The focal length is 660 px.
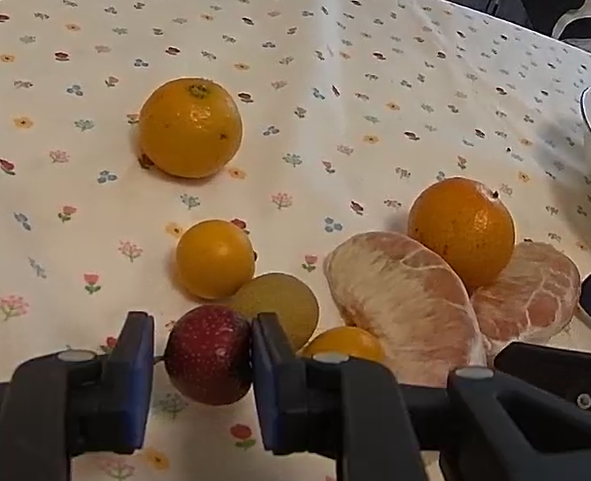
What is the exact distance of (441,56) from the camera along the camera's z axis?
421 mm

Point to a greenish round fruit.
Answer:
[279, 306]

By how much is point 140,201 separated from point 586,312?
0.184m

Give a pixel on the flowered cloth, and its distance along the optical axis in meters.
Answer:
(0, 76), 0.257 meters

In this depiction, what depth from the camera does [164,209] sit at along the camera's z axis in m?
0.233

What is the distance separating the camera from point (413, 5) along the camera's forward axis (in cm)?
47.8

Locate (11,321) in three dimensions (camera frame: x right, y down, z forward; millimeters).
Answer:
(-75, 23, 165)

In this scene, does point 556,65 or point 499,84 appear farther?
point 556,65

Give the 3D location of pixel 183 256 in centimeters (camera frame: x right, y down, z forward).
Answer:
(-3.4, 0.5, 20.1)

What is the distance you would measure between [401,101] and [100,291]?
221 millimetres

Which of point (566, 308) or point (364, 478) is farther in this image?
point (566, 308)

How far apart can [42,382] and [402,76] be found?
1.076ft

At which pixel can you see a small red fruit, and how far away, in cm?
[210, 354], 13.7 cm

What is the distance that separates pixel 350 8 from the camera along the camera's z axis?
0.444 metres

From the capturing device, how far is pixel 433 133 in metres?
0.338

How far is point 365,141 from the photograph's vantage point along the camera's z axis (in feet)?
1.018

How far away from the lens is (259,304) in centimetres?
19.1

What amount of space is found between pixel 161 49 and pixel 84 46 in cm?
3.9

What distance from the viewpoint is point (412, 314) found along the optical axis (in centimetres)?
21.4

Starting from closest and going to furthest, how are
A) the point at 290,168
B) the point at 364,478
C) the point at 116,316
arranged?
the point at 364,478
the point at 116,316
the point at 290,168
